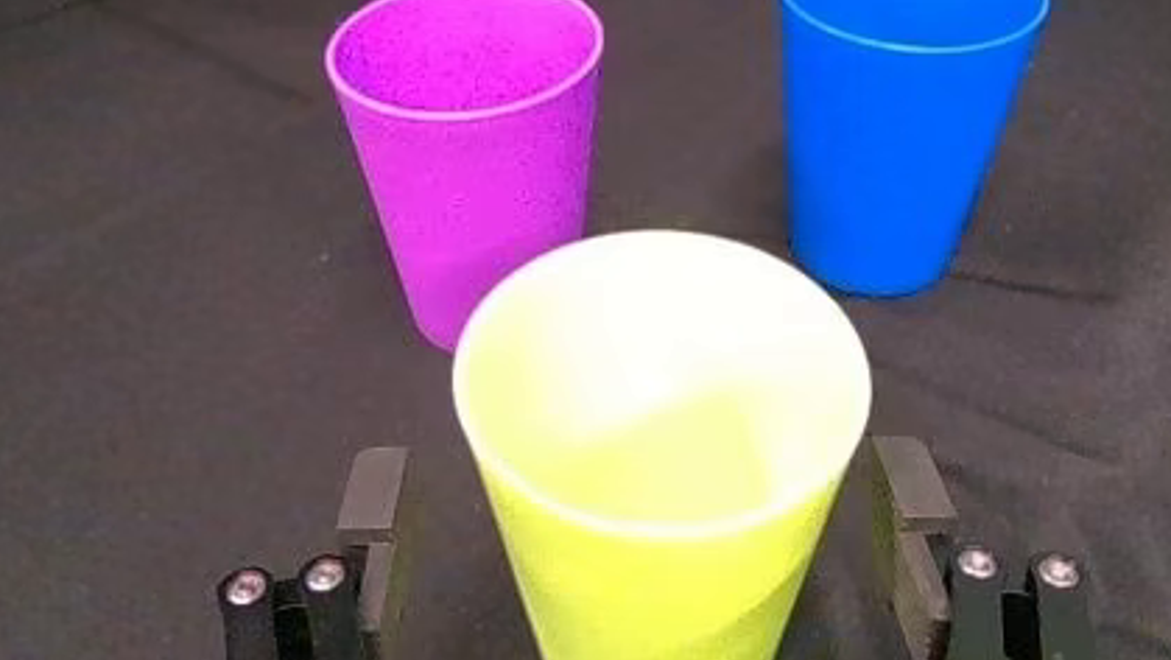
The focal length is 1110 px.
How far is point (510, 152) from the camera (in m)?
0.236
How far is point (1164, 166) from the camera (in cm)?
34.0
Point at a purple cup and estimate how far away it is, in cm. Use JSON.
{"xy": [462, 79], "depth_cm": 28.9}
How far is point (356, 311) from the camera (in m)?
0.303
